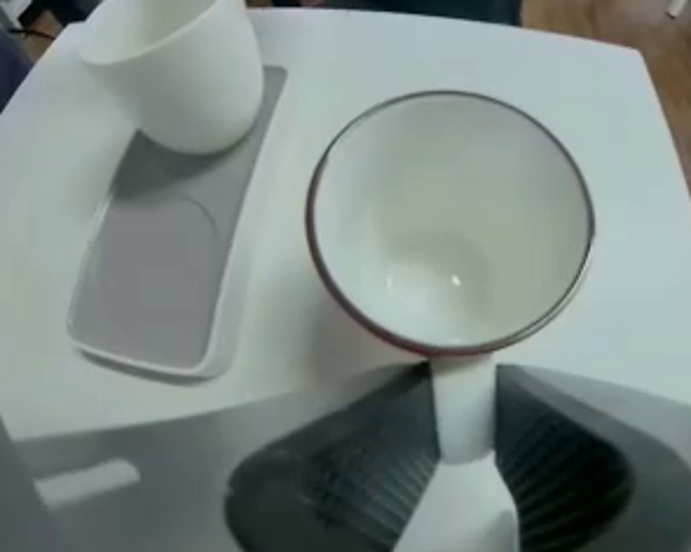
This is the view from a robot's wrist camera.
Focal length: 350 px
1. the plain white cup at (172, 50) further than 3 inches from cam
yes
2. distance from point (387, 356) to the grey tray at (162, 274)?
around 4.7 inches
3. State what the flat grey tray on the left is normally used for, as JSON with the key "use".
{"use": "holding or carrying small items"}
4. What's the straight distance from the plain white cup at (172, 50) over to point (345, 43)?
around 6.4 inches
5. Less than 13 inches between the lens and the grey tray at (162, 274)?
yes
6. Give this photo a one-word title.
Grasped
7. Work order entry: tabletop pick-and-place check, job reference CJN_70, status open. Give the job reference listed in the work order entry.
CJN_70
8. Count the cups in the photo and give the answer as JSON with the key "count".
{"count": 2}
